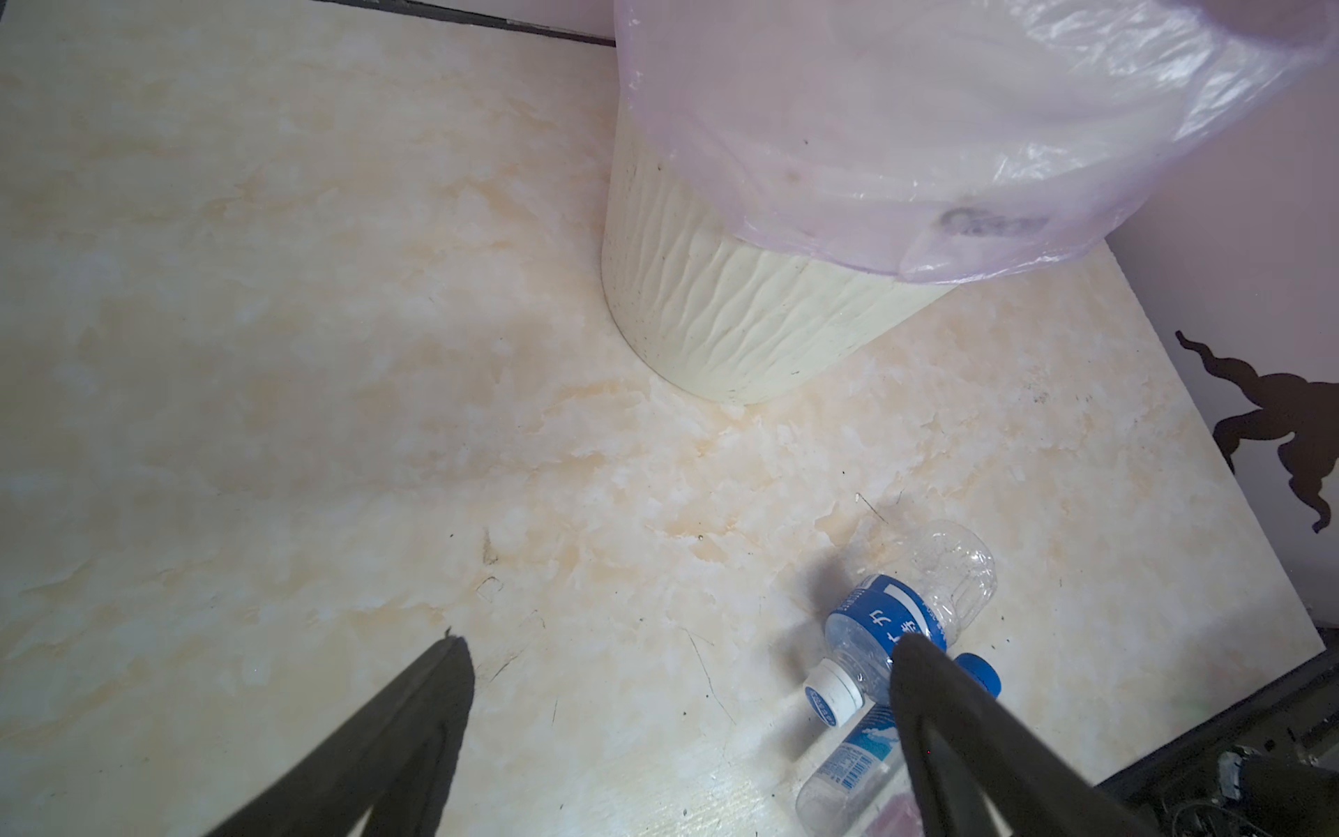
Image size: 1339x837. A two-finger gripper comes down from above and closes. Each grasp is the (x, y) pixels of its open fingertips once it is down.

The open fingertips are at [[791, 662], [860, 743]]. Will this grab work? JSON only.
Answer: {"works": false, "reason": "off_balance"}

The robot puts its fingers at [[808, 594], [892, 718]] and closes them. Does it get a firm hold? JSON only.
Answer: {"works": false, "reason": "blocked"}

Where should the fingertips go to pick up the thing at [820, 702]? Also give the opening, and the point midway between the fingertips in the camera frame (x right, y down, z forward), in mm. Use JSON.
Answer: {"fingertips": [[822, 633], [917, 642]], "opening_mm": 75, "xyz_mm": [132, 151, 316]}

